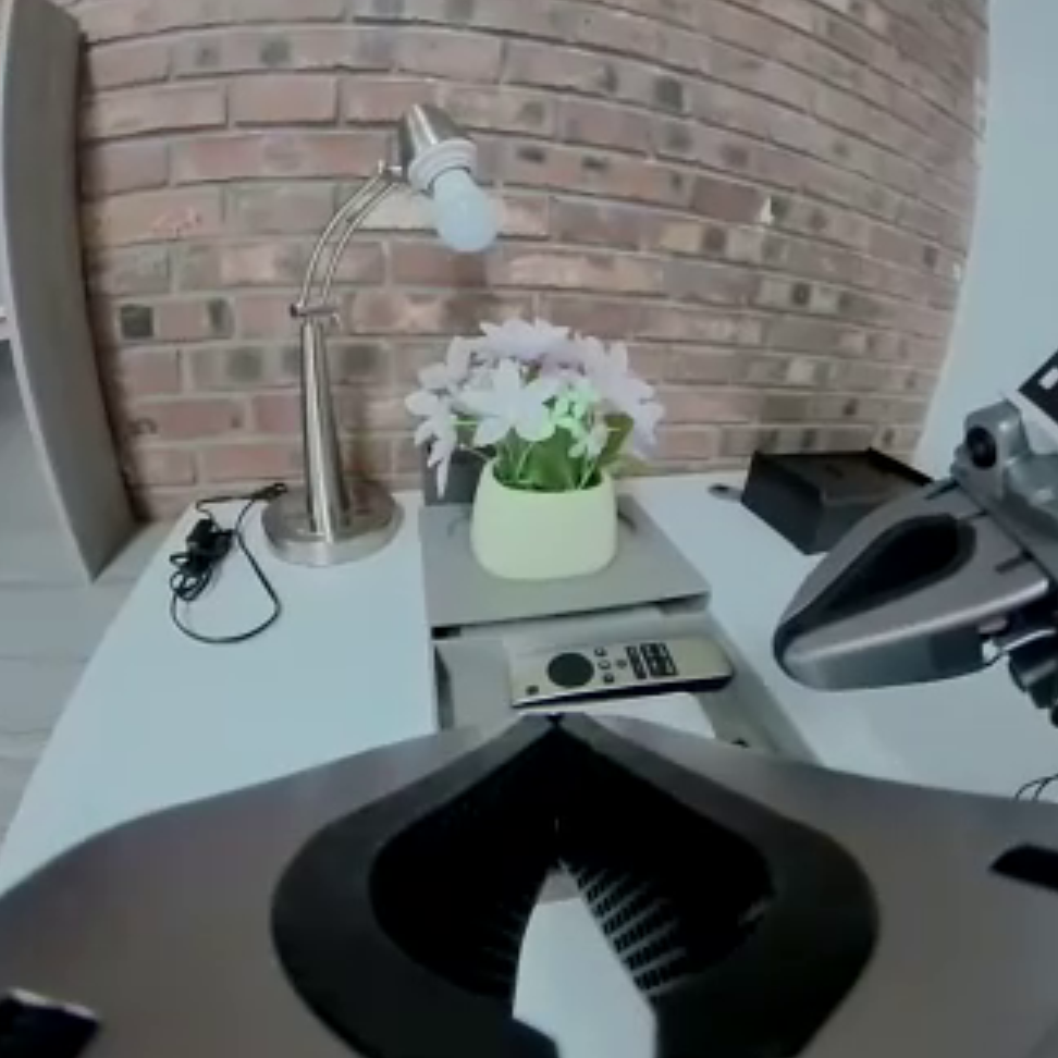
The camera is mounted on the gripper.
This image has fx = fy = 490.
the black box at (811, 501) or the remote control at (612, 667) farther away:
black box
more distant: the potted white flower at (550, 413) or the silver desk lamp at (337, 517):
silver desk lamp
